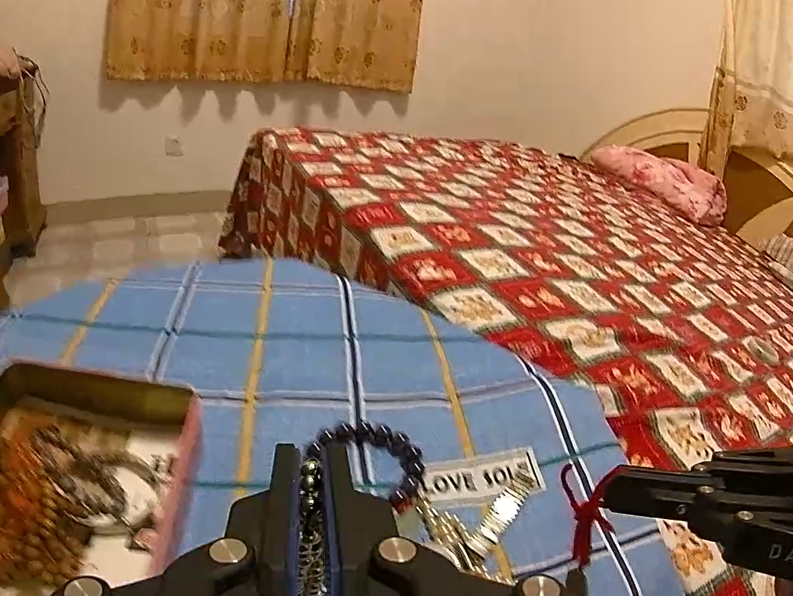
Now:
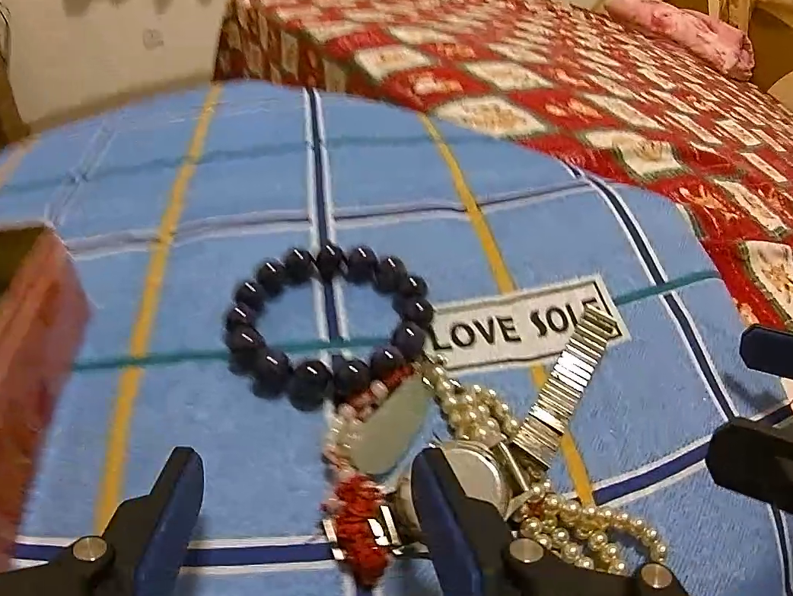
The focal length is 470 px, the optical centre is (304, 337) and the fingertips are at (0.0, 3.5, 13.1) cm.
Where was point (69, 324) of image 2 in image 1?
[196, 456]
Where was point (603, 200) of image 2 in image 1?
[543, 394]
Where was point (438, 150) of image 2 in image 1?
[434, 347]
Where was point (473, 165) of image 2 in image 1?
[457, 361]
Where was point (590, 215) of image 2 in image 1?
[532, 405]
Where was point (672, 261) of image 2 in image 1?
[583, 438]
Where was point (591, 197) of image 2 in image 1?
[534, 393]
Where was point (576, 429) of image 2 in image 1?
[505, 542]
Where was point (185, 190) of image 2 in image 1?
[259, 362]
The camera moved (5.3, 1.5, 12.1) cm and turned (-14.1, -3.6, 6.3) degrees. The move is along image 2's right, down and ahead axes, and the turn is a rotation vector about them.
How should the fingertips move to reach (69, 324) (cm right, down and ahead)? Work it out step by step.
In image 1: (196, 456)
Lens distortion: too large to triangulate
Depth ≈ 17.9 cm
Right of the camera ≈ -9.9 cm
Down from the camera ≈ -0.5 cm
Offset = (right, down, depth) − fingertips = (-9.9, -0.5, 17.9) − (0.0, 3.5, 13.1) = (-9.9, -4.0, 4.8) cm
If I closed now, would that point be between the fingertips? no
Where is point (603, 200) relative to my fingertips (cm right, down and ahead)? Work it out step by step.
In image 1: (543, 394)
Lens distortion: too large to triangulate
Depth ≈ 20.6 cm
Right of the camera ≈ 16.0 cm
Down from the camera ≈ -7.3 cm
Offset = (right, down, depth) − fingertips = (16.0, -7.3, 20.6) − (0.0, 3.5, 13.1) = (16.0, -10.8, 7.5) cm
If I closed now, would that point be between the fingertips? no
